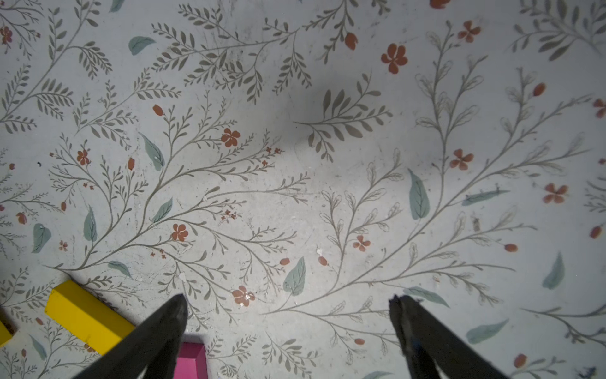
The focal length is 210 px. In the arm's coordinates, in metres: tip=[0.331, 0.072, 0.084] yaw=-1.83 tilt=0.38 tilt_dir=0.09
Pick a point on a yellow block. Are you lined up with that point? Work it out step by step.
Yellow block: pixel (74, 308)
Going straight down, the gripper lands at: (308, 243)
Gap right in the image ≈ -0.208 m
Gap up in the image ≈ -0.066 m
Image right, in the arm's axes = (cos(yaw), sin(yaw)) = (cos(-1.83), sin(-1.83)) = (-0.256, -0.967)
Image up, in the arm's axes = (-sin(yaw), cos(yaw)) = (0.967, -0.256)
Move = gap right × image right + gap up × image up = -0.208 × (-0.256, -0.967) + (-0.066) × (0.967, -0.256) = (-0.011, 0.218) m
Target = tip + move = (0.331, 0.072) + (-0.011, 0.218) = (0.320, 0.290) m
Distance to move = √((-0.011)² + 0.218²) = 0.218 m
Lined up (within 0.02 m)? 0.218 ≥ 0.02, so no
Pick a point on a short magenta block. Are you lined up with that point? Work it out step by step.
Short magenta block: pixel (192, 358)
Going straight down, the gripper lands at: (308, 243)
Gap right in the image ≈ -0.098 m
Gap up in the image ≈ -0.099 m
Image right, in the arm's axes = (cos(yaw), sin(yaw)) = (cos(-1.83), sin(-1.83)) = (-0.256, -0.967)
Image up, in the arm's axes = (-sin(yaw), cos(yaw)) = (0.967, -0.256)
Move = gap right × image right + gap up × image up = -0.098 × (-0.256, -0.967) + (-0.099) × (0.967, -0.256) = (-0.071, 0.120) m
Target = tip + move = (0.331, 0.072) + (-0.071, 0.120) = (0.260, 0.192) m
Distance to move = √((-0.071)² + 0.120²) = 0.139 m
Lined up (within 0.02 m)? 0.139 ≥ 0.02, so no
